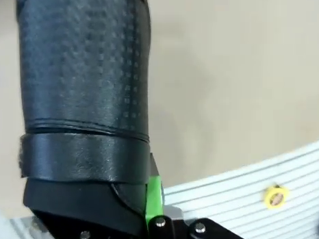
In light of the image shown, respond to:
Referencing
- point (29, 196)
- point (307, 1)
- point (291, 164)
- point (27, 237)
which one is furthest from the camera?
point (27, 237)

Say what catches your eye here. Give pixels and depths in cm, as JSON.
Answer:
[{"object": "shoe", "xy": [87, 79], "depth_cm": 10.0}]

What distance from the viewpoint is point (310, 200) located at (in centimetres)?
57.6

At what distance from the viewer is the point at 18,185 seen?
14.78 inches

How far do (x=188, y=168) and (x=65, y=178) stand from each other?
0.297m

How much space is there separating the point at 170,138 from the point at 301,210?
49.3 centimetres

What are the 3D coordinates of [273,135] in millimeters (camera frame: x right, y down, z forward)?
(181, 24, 366)

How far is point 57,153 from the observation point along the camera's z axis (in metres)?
0.096

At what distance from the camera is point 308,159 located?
1.765 feet

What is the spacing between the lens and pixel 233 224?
58.4cm

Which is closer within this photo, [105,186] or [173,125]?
[105,186]

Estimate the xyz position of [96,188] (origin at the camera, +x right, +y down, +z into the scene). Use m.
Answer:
(-0.026, 0.029, 0.100)

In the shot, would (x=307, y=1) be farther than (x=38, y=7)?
Yes

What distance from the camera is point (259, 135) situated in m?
0.365

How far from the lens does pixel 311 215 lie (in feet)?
1.943

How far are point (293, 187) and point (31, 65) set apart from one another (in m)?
0.641

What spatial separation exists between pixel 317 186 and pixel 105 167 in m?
0.667

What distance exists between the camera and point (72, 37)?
0.099m
